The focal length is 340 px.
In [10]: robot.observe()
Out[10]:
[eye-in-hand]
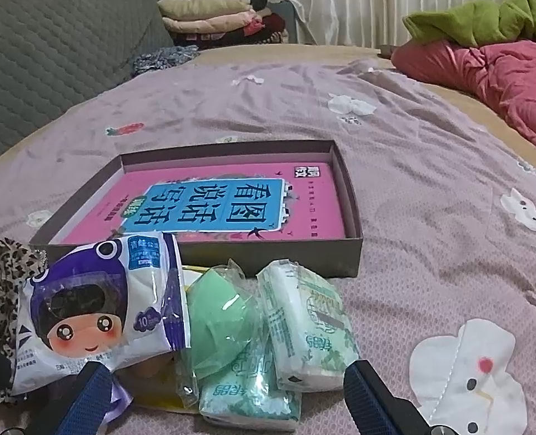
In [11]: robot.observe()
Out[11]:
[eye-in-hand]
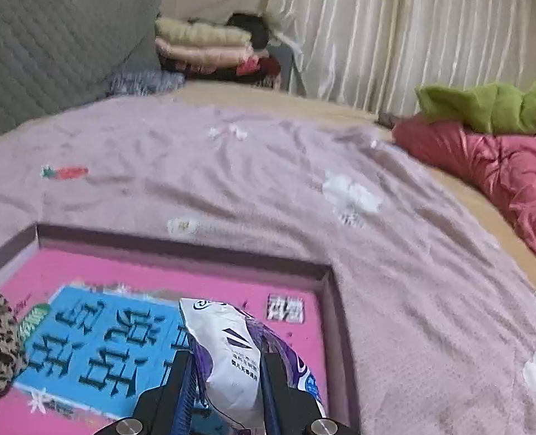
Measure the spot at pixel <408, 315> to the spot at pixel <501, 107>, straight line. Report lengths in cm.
81.8 cm
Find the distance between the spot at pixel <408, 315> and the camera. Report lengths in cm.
29.0 cm
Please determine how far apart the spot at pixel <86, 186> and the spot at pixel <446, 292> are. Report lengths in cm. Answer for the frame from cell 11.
46.8 cm
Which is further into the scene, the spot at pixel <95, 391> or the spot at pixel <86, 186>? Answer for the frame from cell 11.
the spot at pixel <86, 186>
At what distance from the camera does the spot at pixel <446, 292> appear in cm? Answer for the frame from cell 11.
33.3 cm
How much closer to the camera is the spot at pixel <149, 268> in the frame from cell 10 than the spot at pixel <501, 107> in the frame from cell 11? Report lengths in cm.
58.5 cm
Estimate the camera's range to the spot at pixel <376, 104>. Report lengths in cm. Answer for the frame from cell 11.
257.2 cm
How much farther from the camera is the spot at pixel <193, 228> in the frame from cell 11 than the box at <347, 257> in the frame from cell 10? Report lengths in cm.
11.3 cm
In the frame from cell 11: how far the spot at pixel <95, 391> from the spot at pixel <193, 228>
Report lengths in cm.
21.5 cm
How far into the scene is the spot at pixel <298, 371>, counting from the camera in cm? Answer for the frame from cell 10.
15.5 cm
